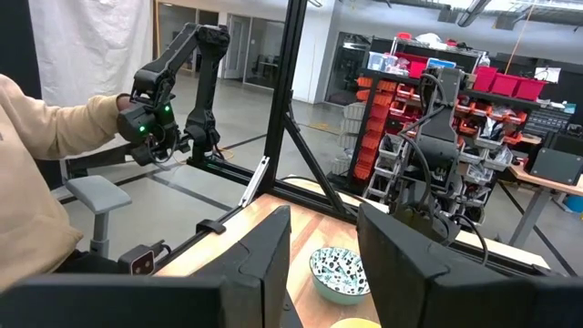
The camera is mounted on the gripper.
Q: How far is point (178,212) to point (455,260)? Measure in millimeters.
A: 2439
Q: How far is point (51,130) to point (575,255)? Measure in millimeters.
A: 3763
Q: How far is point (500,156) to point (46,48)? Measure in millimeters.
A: 3215
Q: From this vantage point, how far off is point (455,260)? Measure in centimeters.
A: 6.4
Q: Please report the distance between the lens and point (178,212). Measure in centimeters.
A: 229.2
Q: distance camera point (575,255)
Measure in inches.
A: 102.8
